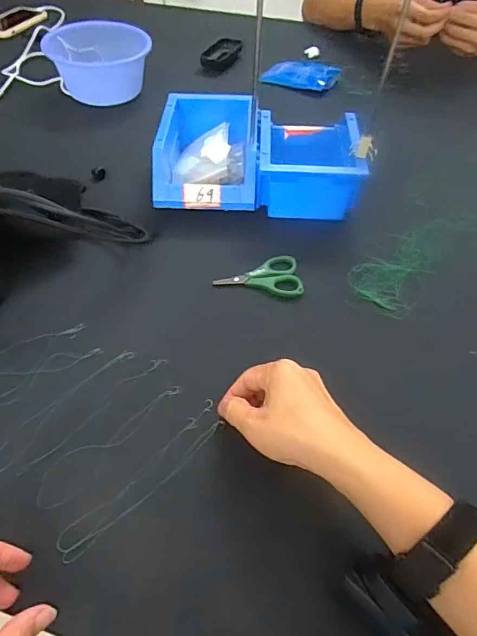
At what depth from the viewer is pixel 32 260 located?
0.481 metres

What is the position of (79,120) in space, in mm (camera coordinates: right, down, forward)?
(-260, -324, 704)

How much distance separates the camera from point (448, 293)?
722 millimetres

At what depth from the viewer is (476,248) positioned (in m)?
0.731

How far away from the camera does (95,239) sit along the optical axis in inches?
20.45

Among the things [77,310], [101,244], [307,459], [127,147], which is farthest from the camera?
[127,147]

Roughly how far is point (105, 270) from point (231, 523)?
306mm

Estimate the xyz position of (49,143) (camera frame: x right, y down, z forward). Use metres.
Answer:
(-0.282, -0.261, 0.642)

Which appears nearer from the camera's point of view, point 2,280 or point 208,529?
point 208,529

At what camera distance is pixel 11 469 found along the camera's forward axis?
0.355 meters

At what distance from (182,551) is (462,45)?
3.258ft

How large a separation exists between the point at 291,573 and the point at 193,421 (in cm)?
14.2

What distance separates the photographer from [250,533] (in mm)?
353

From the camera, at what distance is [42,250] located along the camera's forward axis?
19.17 inches

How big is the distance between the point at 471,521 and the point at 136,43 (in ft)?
2.690

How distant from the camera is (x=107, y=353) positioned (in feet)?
1.393

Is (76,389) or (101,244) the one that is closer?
(76,389)

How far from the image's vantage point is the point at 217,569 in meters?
0.341

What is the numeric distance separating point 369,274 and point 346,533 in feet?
0.914

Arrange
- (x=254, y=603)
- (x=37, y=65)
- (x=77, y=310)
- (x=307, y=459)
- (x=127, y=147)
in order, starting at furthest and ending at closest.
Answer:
(x=37, y=65) > (x=127, y=147) > (x=77, y=310) > (x=254, y=603) > (x=307, y=459)

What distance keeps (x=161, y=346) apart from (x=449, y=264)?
0.541m

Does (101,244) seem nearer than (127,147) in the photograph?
Yes

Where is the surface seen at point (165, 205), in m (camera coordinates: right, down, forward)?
(-0.090, -0.138, 0.527)
